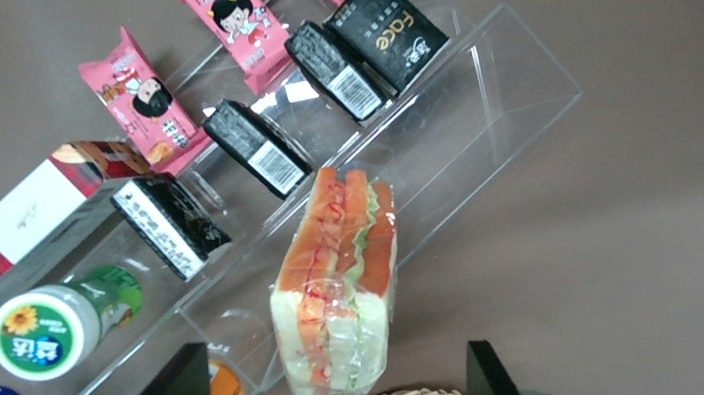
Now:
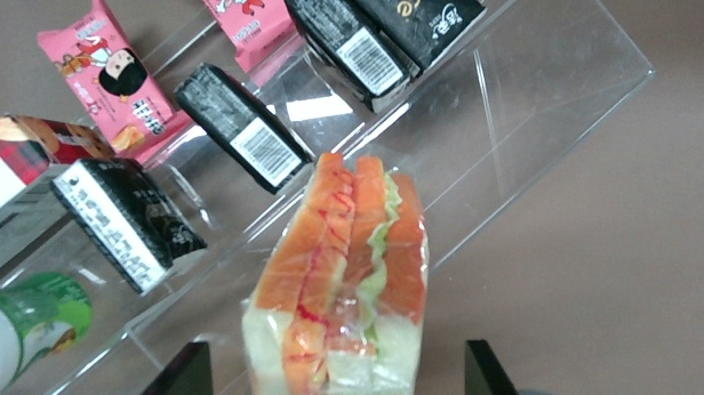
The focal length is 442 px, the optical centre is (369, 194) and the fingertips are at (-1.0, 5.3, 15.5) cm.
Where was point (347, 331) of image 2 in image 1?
[337, 303]
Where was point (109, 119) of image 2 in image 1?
[143, 137]
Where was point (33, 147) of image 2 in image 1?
[90, 167]
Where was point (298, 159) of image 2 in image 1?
[302, 172]
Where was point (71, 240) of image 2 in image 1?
[122, 238]
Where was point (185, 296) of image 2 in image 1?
[219, 281]
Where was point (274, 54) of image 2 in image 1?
[277, 76]
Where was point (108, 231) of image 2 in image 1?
[157, 233]
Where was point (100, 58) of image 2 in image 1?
[132, 87]
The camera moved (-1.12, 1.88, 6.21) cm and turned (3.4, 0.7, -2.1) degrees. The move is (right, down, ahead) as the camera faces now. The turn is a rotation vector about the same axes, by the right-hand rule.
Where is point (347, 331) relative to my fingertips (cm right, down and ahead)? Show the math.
Match in image 1: (337, 303)
Lens distortion: small
Without the rotation = (337, 303) rotated by (-3.4, -0.7, 2.1) degrees = (326, 330)
Shift in x = 326 - 347 = -21 px
Pixels from centre = 326 - 369 = -43 px
Depth = (focal length × move right - pixels from centre × move ahead) / shift = (442 × (-1.12) - (-43) × 6.21) / (-21) = (-495.04 - (-267.03)) / (-21) = -228.01 / (-21) = 10.9 cm
Right of the camera = (x - centre x) × depth / focal length = (347 - 369) × 10.9 / 442 = -0.5 cm
Down from the camera = (y - centre y) × depth / focal length = (331 - 194) × 10.9 / 442 = 3.4 cm
From the fingertips = (right, down, depth) - fingertips = (-0.5, 3.4, 10.9) - (-1.0, 5.3, 15.5) = (0.5, -1.9, -4.6) cm
Between the fingers? no
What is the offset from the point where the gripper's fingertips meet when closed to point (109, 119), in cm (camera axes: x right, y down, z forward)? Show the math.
Match in image 1: (143, 137)
Lens distortion: small
Without the rotation = (143, 137) rotated by (-3.4, -0.7, 2.1) degrees = (139, 155)
Shift in y = 155 - 119 = 36 px
Pixels from centre = 155 - 194 = -39 px
Depth = (focal length × move down - pixels from centre × move ahead) / shift = (442 × 1.88 - (-39) × 6.21) / 36 = (830.96 - (-242.19)) / 36 = 1073.15 / 36 = 29.8 cm
Right of the camera ≈ -17.8 cm
Down from the camera ≈ -5.1 cm
From the fingertips = (right, down, depth) - fingertips = (-17.8, -5.1, 29.8) - (-1.0, 5.3, 15.5) = (-16.8, -10.4, 14.3) cm
Between the fingers? no
